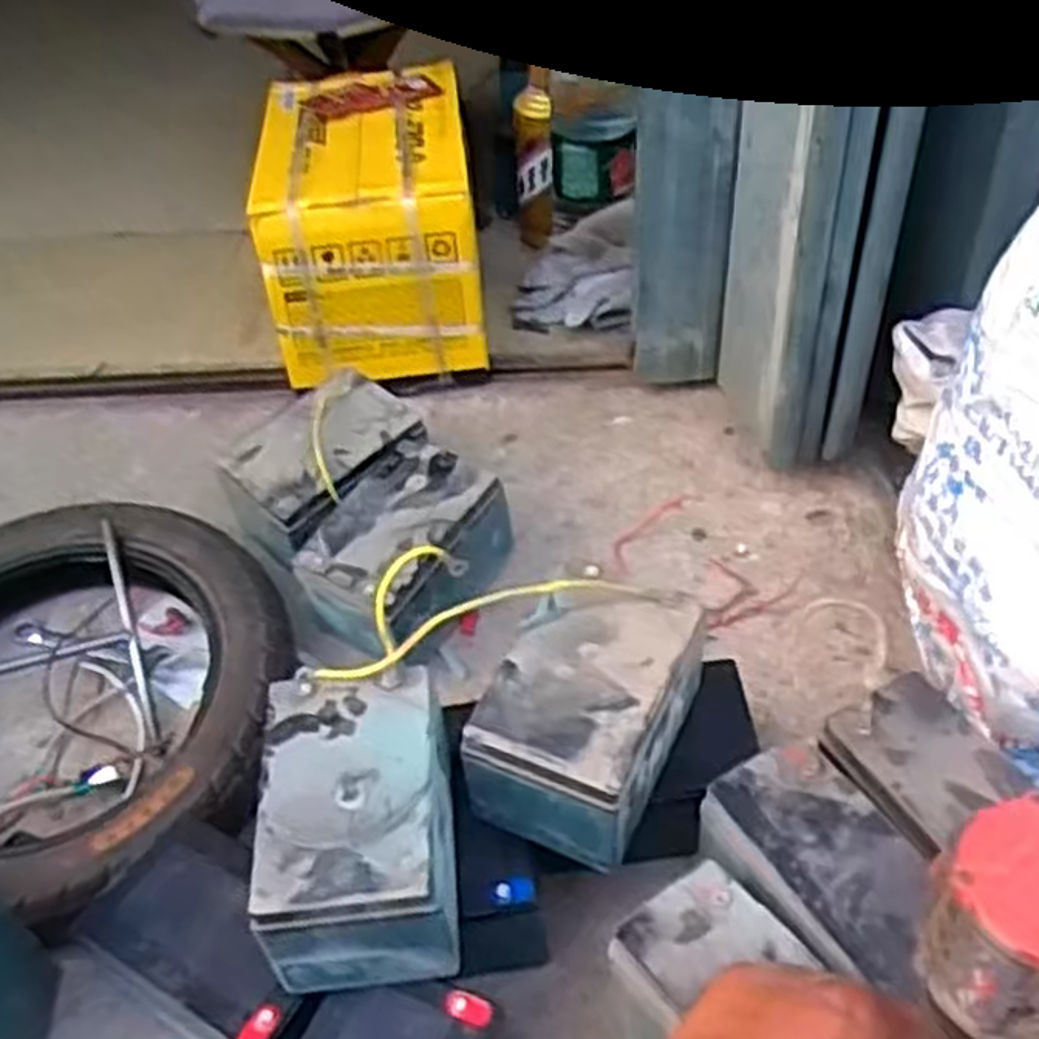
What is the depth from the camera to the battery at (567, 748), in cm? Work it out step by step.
Edge pixels: (660, 594), (548, 850)
Real size across the line of sight: about 17.2 cm
Size in the image = sqrt((660 - 548)^2 + (850 - 594)^2) = 279 px
Focal length: about 1110 px
Distance from the camera = focal length * real size / size in the image = 1110 * 17.2 / 279 = 68.4 cm
